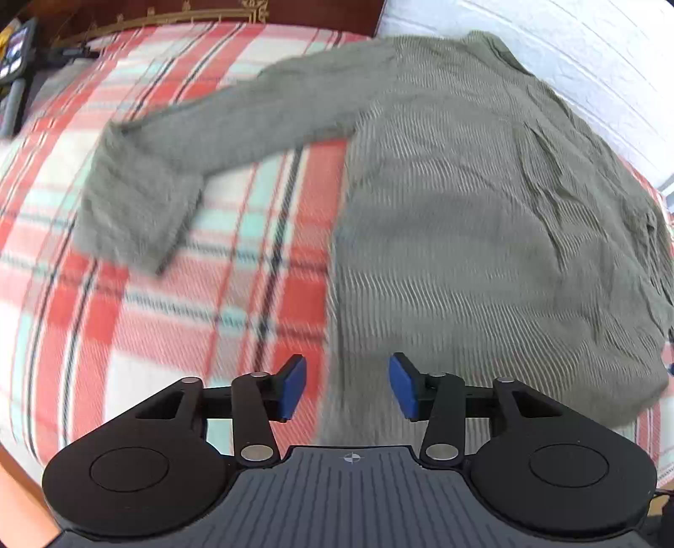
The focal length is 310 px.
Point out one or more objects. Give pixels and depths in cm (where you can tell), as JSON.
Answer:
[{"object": "grey-green striped long-sleeved shirt", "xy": [463, 219], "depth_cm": 23.9}, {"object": "dark wooden headboard", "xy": [189, 13]}, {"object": "white brick wall", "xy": [568, 50]}]

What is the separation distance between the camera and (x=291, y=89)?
26.1 cm

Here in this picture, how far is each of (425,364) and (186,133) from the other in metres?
0.272

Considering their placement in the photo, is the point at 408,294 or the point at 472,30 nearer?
the point at 408,294

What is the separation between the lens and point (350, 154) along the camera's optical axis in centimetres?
24.2

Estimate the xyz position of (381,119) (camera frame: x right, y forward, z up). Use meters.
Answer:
(0.028, 0.263, 0.148)

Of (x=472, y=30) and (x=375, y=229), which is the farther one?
(x=472, y=30)

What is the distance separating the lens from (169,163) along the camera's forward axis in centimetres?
21.7

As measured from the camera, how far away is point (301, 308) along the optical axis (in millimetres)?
202

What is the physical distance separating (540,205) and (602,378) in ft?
0.594

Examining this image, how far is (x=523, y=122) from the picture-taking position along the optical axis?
0.978 feet

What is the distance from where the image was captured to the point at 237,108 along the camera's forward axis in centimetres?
24.6

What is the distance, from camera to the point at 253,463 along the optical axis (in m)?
0.051

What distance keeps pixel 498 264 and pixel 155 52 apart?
0.502 metres

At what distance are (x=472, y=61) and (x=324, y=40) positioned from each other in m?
0.200

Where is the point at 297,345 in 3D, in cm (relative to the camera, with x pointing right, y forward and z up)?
(-3.4, 19.3, -4.2)

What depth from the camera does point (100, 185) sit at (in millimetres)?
186

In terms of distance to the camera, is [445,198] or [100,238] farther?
[445,198]
